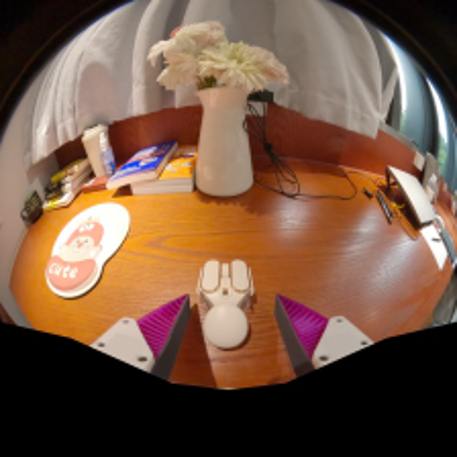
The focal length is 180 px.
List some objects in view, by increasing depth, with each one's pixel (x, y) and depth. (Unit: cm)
1. white vase: [223, 168], 32.7 cm
2. yellow book: [178, 174], 36.3 cm
3. blue book: [145, 164], 37.0 cm

